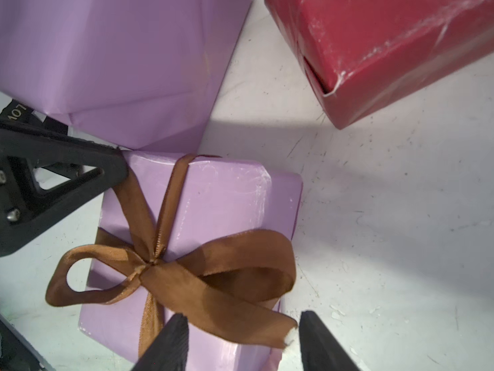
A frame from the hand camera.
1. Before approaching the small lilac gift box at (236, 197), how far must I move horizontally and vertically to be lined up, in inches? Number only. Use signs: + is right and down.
-0.1, -1.2
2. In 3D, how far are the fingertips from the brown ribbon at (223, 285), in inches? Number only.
1.2
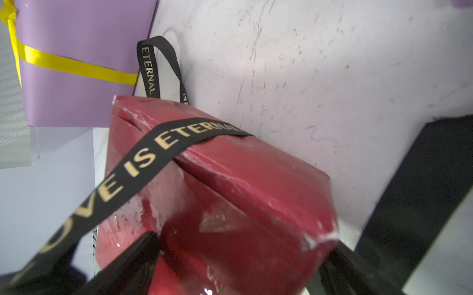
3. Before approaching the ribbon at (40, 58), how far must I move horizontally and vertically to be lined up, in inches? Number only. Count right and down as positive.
-9.7, -3.3
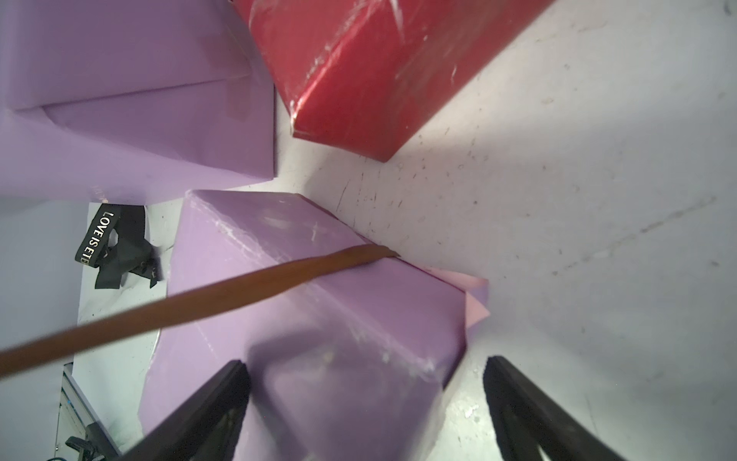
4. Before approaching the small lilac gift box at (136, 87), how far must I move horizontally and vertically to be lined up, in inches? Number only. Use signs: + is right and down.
-4.7, -3.5
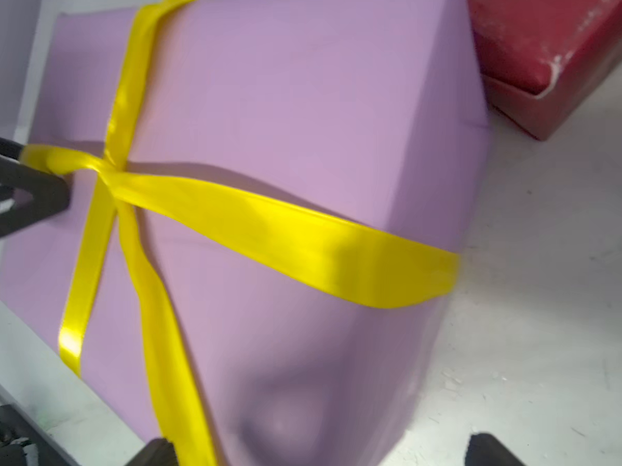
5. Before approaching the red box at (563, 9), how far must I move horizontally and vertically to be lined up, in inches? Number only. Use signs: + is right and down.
3.6, -4.2
